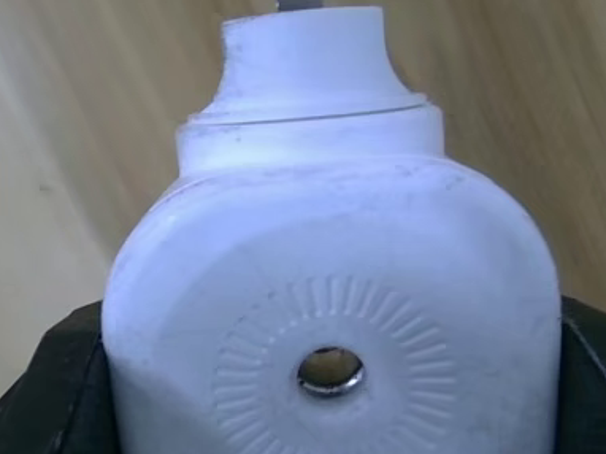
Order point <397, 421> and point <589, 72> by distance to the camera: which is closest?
point <397, 421>
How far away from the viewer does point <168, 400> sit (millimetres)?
73
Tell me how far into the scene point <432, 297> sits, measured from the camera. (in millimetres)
73
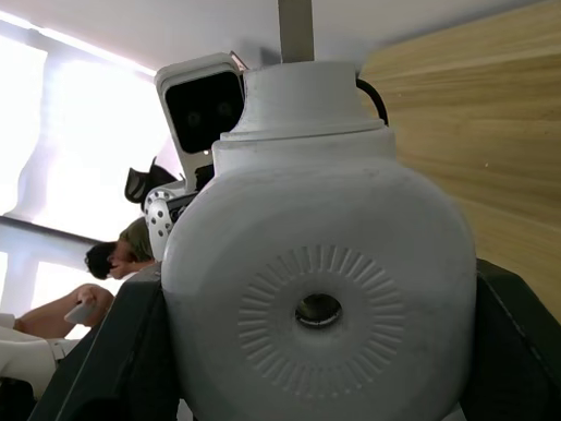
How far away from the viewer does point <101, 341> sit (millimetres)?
64
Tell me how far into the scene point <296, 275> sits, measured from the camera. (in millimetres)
74
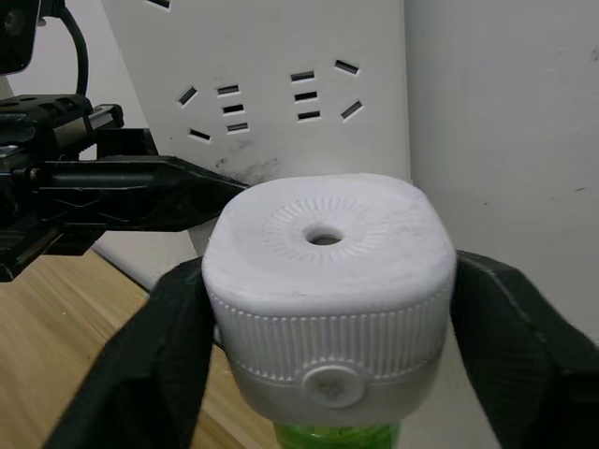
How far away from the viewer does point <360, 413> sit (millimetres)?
79
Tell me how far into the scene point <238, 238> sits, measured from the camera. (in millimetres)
84
